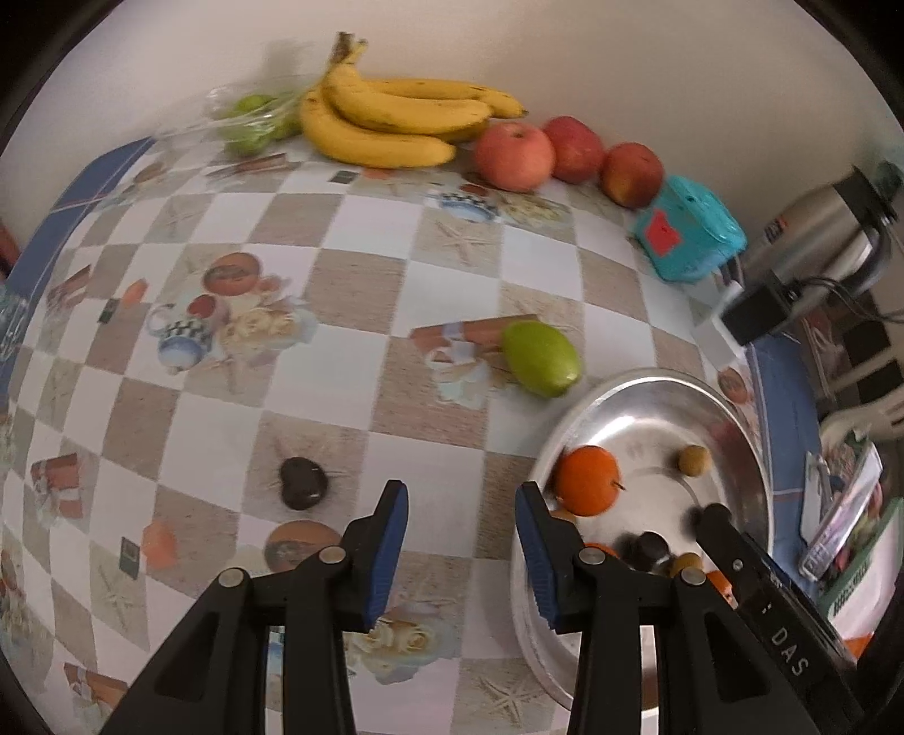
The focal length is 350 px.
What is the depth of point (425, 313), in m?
0.217
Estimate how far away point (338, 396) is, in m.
0.190
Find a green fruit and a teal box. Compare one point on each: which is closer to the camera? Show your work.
Green fruit: at (541, 355), depth: about 18.6 cm
Teal box: at (689, 233), depth: about 22.6 cm
Compare the depths: 18.6 < 22.6
Closer: green fruit
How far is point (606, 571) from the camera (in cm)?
6.9
